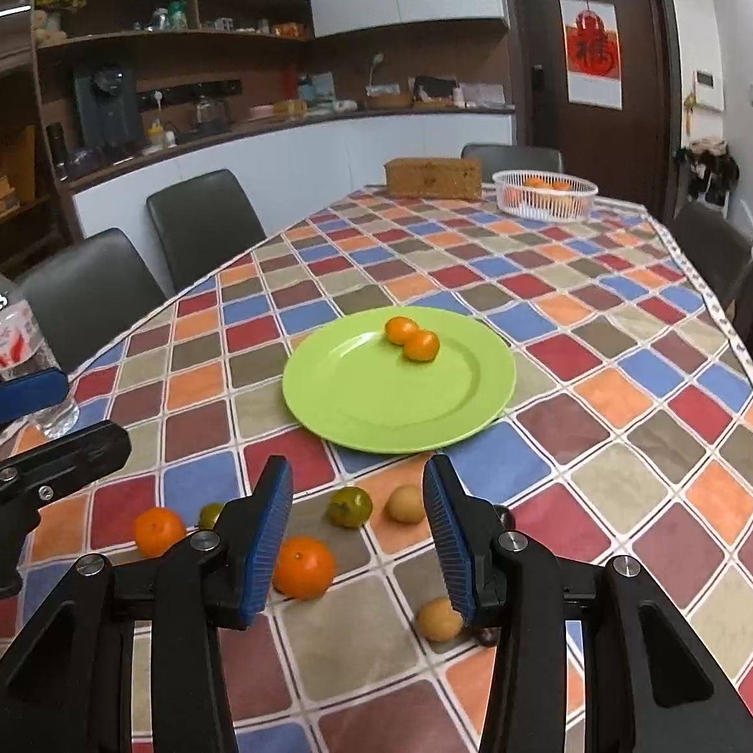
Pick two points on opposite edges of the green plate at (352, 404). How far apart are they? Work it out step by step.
Physical span: about 21.5 cm
Edges: (281, 380), (517, 380)
Span in the image = 517 - 281 = 236 px
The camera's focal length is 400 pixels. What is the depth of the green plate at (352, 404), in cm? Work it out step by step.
Distance from the camera = focal length * physical span / span in the image = 400 * 21.5 / 236 = 36.4 cm
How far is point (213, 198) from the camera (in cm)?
114.4
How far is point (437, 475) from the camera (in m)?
0.104
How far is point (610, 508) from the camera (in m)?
0.234
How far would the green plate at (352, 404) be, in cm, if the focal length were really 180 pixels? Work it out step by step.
Distance from the camera = focal length * physical span / span in the image = 180 * 21.5 / 236 = 16.4 cm
